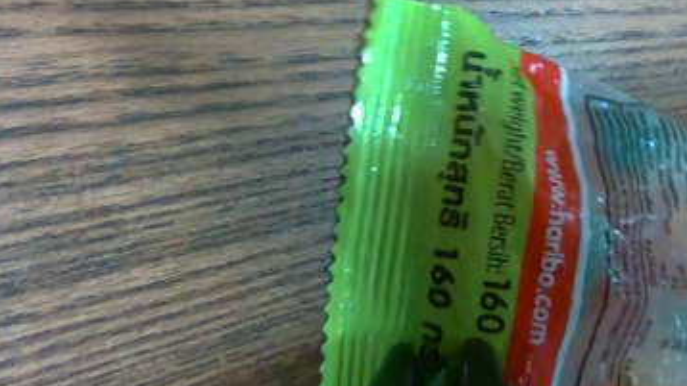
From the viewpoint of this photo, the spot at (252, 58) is 9.0 centimetres away.
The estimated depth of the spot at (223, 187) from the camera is 9.0 centimetres.
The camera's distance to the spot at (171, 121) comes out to 8.7 centimetres.
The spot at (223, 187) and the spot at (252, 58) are 1.8 centimetres apart.
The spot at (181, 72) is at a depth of 8.6 centimetres.
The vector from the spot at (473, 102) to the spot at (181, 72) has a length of 4.4 centimetres.
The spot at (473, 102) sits 9.8 centimetres from the camera.
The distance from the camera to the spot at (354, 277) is 9.7 centimetres.
